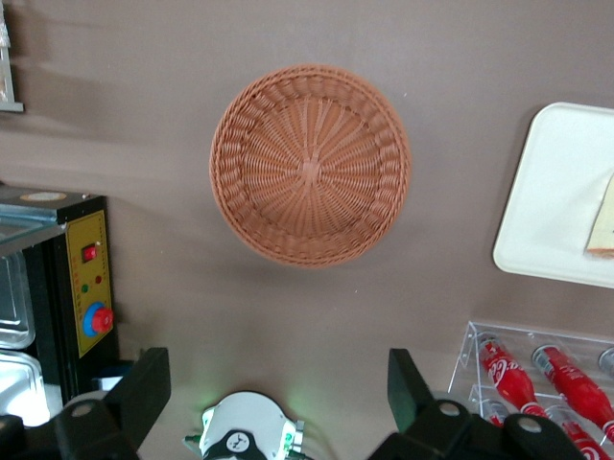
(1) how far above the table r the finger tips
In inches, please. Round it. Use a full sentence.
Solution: The fingertips are 18 in off the table.
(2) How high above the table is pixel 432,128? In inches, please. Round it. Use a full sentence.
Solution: Measured up from the table, pixel 432,128 is at 0 in.
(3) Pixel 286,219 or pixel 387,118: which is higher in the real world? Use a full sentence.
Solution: Of pixel 286,219 and pixel 387,118, pixel 387,118 is higher.
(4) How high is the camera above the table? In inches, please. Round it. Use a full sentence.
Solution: The lens's height over the table is 24 in.
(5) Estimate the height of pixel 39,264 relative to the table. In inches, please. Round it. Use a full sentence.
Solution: Measured up from the table, pixel 39,264 is at 5 in.
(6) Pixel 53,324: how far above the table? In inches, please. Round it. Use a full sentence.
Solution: Pixel 53,324 is 5 in above the table.
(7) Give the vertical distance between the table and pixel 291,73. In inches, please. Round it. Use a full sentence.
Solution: Relative to the table, the height of pixel 291,73 is 2 in.
